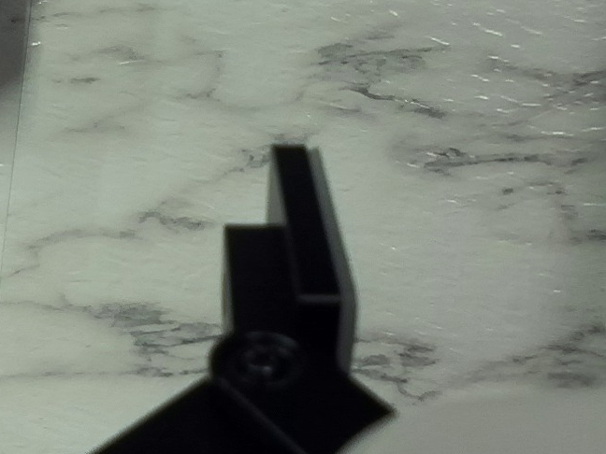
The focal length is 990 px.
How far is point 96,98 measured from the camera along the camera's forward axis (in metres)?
0.44

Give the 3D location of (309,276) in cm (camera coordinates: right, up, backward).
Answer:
(0.0, -0.5, -11.2)

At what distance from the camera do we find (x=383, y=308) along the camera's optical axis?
0.46 meters

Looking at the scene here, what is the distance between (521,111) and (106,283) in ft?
0.67

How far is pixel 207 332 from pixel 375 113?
0.416ft

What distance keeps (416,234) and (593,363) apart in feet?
0.33

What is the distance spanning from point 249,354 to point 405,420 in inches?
1.14

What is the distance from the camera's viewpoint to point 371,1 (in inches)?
17.18

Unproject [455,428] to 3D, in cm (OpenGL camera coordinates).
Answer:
(1.1, -1.5, -7.8)

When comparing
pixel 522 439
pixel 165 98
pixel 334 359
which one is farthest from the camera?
pixel 165 98

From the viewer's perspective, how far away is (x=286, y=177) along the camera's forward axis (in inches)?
5.20

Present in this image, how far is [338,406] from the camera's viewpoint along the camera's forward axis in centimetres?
9.8

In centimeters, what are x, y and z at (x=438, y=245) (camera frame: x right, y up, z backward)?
(6.0, -0.8, -46.0)

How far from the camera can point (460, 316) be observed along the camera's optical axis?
18.38 inches

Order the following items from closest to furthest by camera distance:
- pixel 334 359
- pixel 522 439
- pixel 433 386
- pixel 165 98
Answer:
pixel 522 439 < pixel 334 359 < pixel 165 98 < pixel 433 386

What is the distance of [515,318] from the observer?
468mm

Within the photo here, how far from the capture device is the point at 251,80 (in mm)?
440

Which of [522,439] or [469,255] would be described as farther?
[469,255]

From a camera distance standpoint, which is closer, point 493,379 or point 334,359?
point 334,359

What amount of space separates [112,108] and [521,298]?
205mm

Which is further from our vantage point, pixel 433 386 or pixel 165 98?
pixel 433 386

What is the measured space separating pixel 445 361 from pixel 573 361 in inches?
2.27

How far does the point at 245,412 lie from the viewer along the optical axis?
98 mm
